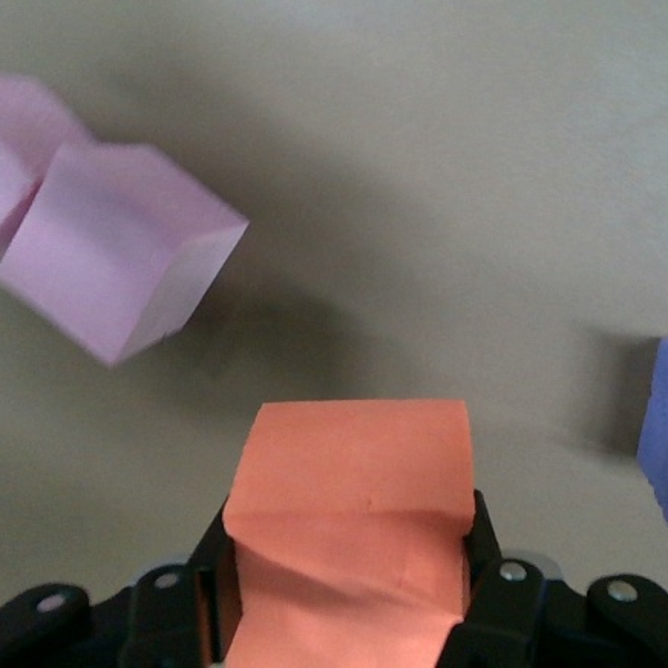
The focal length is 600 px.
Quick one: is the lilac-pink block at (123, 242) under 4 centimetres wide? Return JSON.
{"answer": false}
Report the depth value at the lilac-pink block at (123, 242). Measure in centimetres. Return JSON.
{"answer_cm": 21.6}
